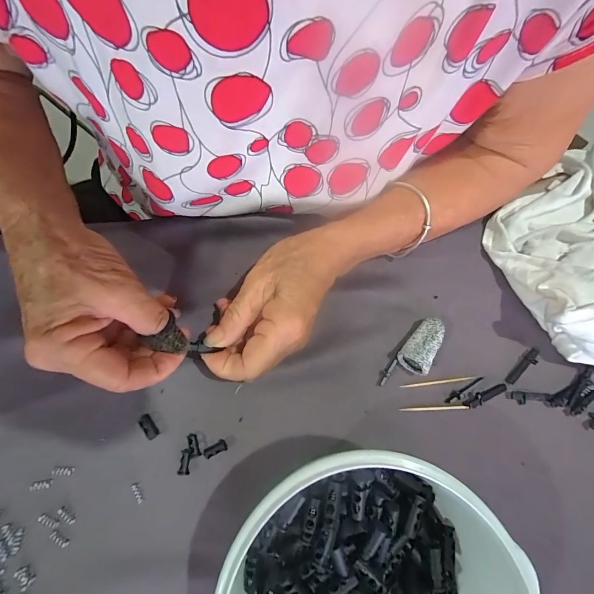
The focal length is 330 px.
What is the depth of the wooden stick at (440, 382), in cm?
27.0
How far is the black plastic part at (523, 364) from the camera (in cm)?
26.8
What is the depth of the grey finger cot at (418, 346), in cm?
26.5
